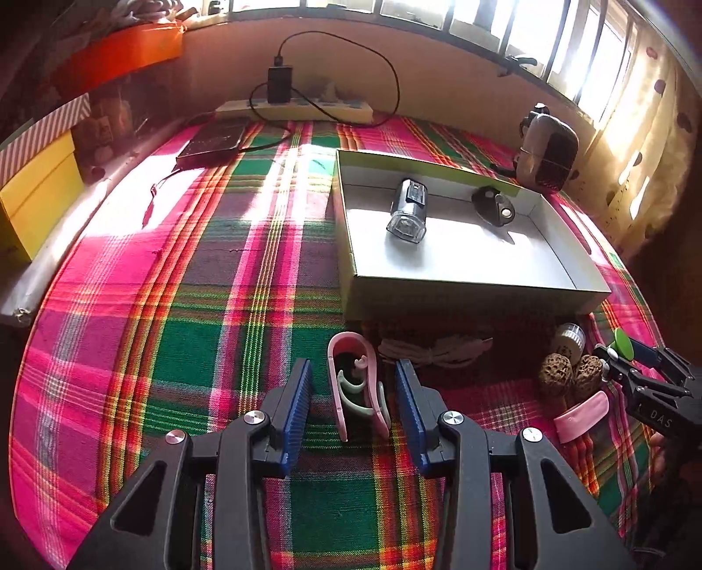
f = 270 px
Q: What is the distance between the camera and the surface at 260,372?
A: 12.5 centimeters
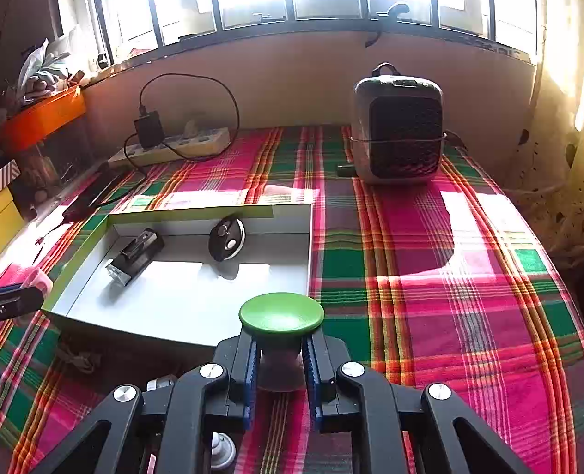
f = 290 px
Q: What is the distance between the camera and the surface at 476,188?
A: 33.3 centimeters
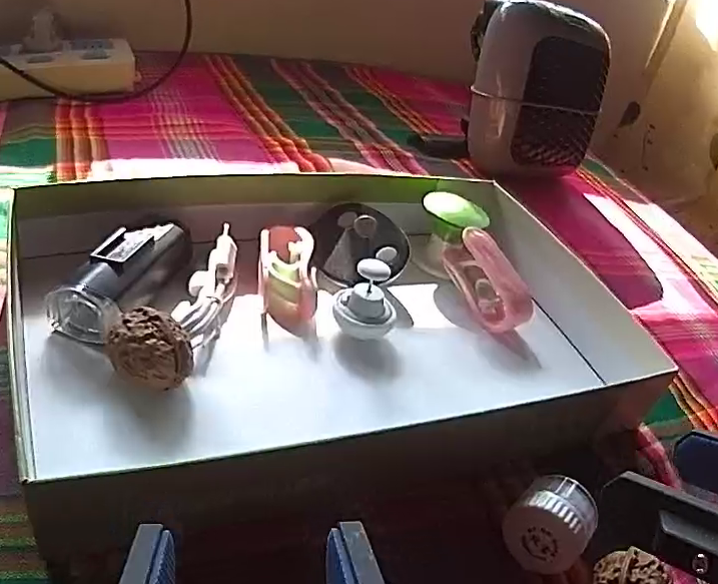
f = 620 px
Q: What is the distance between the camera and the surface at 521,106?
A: 40.5 centimeters
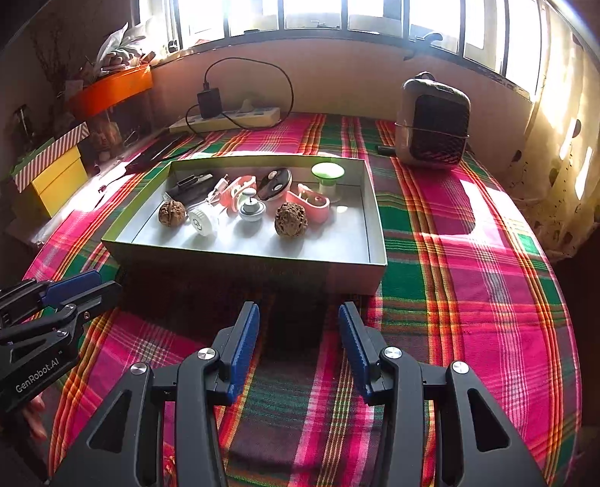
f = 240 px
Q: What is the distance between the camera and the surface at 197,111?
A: 51.8 centimeters
